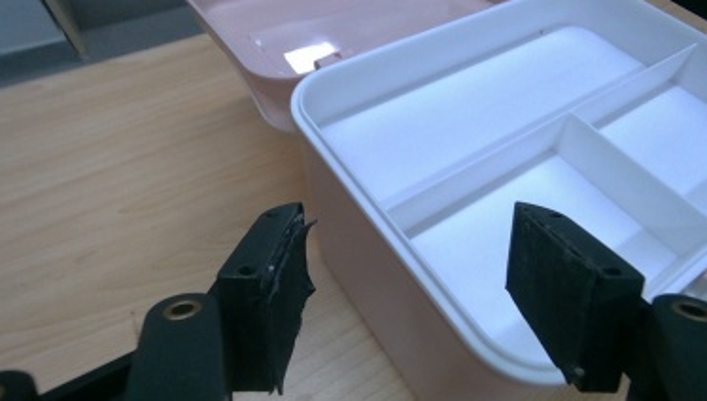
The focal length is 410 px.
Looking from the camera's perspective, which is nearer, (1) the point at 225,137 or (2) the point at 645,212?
(2) the point at 645,212

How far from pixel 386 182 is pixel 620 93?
14.1 cm

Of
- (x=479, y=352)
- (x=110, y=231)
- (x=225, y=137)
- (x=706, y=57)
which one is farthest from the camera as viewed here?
(x=225, y=137)

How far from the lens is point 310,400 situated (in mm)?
228

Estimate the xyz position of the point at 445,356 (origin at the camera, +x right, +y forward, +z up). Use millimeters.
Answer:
(36, 159, -61)

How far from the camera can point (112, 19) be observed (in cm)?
146.0

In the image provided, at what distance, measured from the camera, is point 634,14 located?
0.792 feet

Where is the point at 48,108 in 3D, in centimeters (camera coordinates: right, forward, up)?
(-26.1, 35.8, 7.8)

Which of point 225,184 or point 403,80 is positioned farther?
point 225,184

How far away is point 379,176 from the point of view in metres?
0.19

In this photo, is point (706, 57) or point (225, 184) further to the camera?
point (225, 184)

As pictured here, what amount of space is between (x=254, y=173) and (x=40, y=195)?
0.15m

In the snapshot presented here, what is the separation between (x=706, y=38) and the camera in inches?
8.64

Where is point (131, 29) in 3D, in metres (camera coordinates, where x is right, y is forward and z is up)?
(-0.759, 1.431, 0.585)

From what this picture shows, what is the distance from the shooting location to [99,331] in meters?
0.25

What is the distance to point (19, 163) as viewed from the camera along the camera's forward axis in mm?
322

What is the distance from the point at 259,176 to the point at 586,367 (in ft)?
0.92

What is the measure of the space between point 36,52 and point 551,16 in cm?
151.7

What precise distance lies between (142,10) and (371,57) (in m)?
1.62

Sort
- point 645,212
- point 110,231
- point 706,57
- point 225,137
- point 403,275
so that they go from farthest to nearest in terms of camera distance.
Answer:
point 225,137, point 110,231, point 706,57, point 645,212, point 403,275

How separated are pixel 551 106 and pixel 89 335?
0.30 meters

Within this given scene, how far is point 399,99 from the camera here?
223 mm

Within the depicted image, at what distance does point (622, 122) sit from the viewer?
22.1 centimetres
